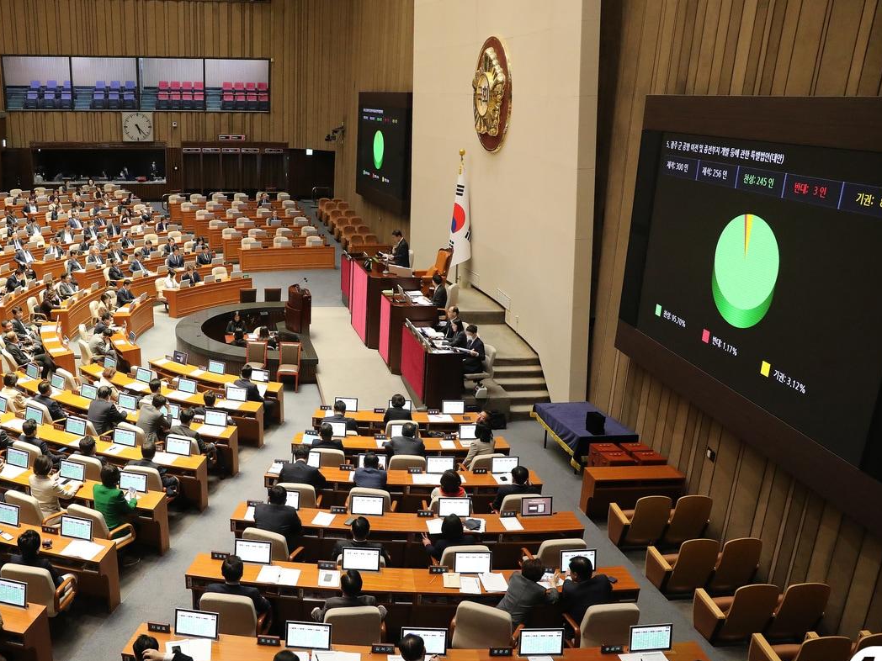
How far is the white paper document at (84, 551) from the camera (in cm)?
734.4
